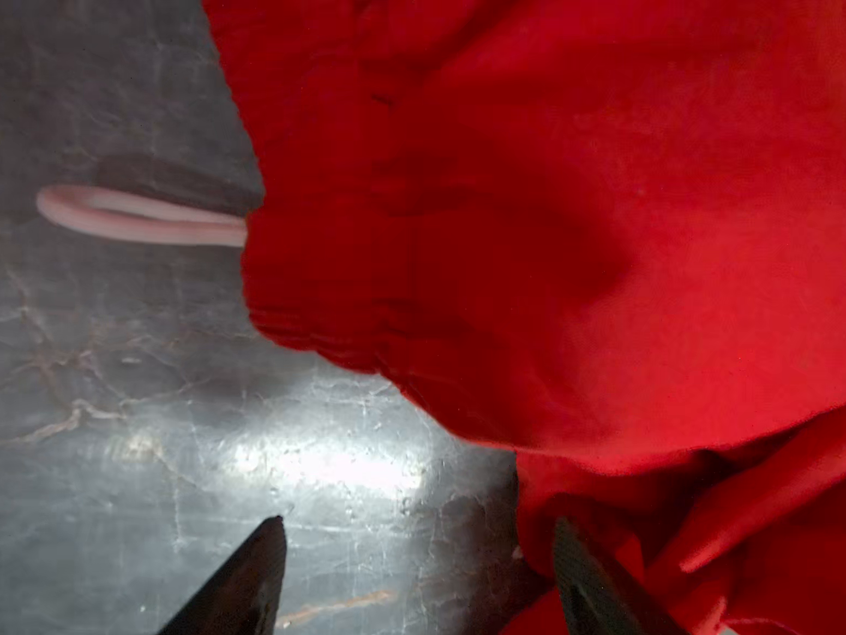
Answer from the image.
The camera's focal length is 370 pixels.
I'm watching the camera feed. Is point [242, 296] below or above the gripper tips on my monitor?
above

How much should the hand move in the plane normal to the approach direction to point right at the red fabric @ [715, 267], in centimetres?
right by 6.6 cm and up by 6.2 cm

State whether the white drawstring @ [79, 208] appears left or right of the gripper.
left

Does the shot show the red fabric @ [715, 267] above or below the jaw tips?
above

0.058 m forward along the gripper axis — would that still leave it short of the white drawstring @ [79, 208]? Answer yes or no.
no

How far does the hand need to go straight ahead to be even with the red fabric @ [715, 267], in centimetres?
1.5 cm

